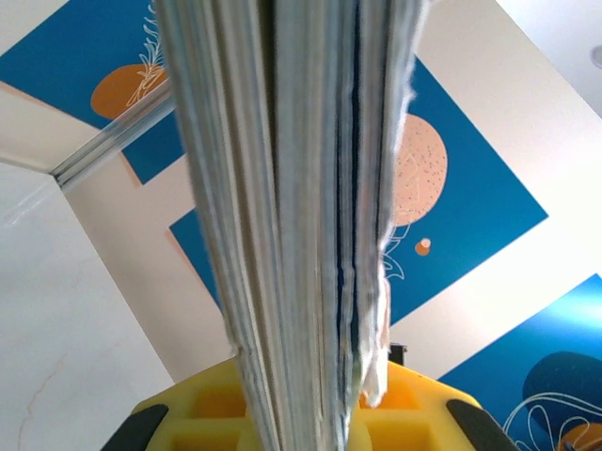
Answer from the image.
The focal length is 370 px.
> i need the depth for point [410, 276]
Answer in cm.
Approximately 68.5cm.
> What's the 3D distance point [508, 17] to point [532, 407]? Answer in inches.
Approximately 28.4in.
